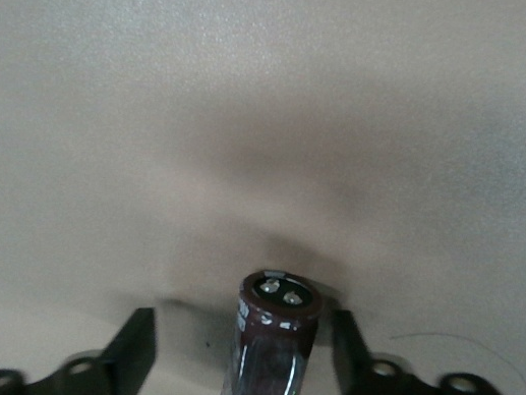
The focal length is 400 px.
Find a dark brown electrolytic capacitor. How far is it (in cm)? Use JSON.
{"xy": [279, 312], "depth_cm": 12.7}
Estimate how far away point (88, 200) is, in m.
0.153
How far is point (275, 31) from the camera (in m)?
0.132
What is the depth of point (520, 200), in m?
0.137
